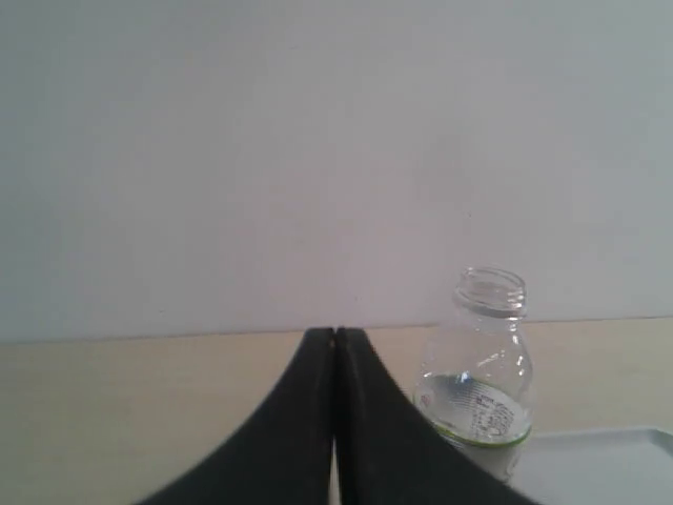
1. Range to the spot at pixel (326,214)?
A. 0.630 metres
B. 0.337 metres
A.
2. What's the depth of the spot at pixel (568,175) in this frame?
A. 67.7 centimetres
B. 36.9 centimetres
A.
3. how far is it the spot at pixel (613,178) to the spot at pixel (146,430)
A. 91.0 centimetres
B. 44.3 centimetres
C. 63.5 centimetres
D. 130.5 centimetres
C.
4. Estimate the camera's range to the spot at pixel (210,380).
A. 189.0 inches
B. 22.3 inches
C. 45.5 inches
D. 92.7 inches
B.
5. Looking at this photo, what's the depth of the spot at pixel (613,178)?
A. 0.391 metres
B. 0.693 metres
B.
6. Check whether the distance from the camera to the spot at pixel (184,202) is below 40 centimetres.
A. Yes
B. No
B.
